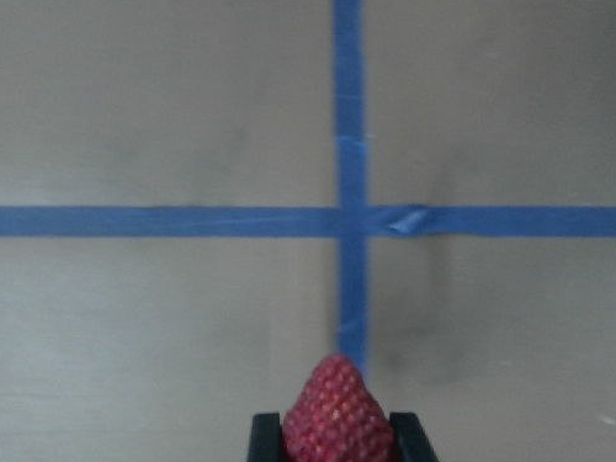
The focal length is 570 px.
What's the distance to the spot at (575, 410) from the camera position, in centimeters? About 19.7 centimeters
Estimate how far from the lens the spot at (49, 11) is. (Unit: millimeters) About 175 millimeters
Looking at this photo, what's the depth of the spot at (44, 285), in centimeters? About 18.5 centimeters
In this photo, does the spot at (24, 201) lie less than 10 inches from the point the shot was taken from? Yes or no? Yes
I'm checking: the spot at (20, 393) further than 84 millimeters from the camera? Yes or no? Yes
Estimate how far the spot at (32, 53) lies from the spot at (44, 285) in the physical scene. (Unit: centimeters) About 7.3 centimeters
